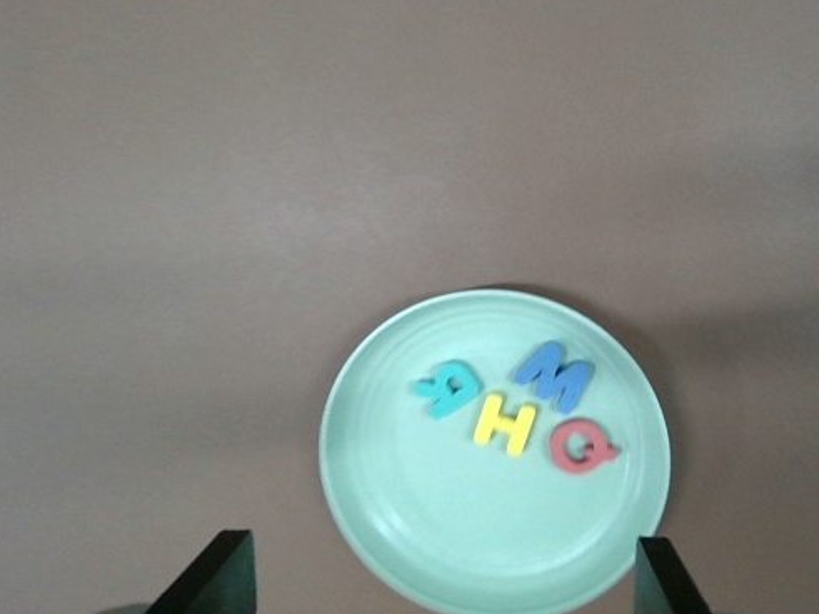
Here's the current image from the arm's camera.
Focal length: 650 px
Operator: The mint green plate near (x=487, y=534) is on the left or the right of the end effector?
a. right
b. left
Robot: a. right
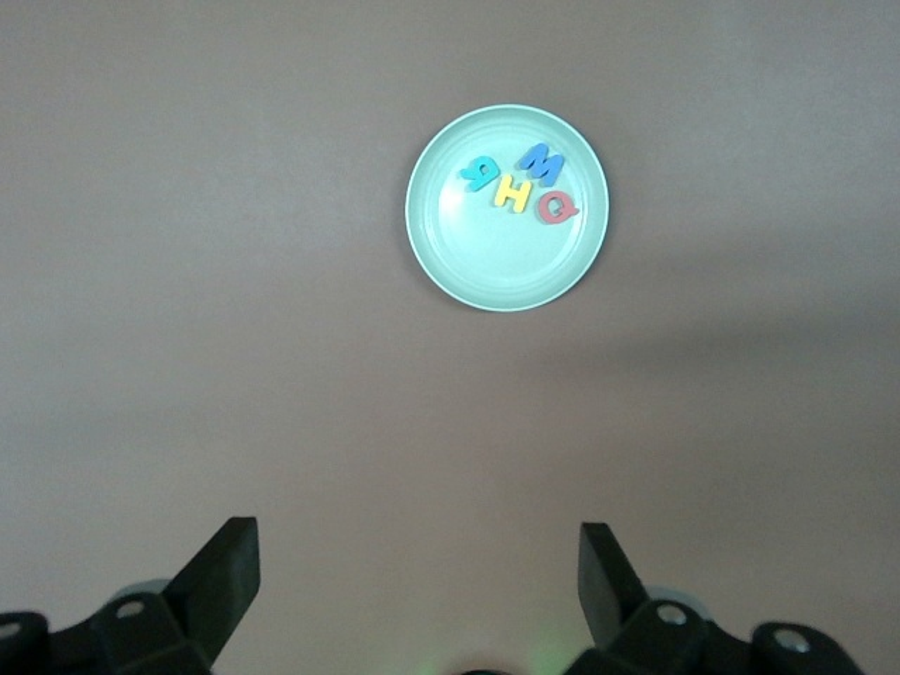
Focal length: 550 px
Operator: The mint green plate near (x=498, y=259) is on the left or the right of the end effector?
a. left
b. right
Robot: b. right
